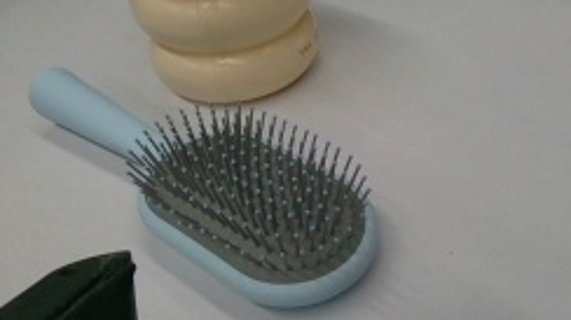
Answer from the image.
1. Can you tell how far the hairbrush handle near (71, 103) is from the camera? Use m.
0.271
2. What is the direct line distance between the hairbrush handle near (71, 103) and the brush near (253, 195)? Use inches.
5.2
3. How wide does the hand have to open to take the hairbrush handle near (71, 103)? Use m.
0.024
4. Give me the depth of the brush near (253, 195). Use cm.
21.5
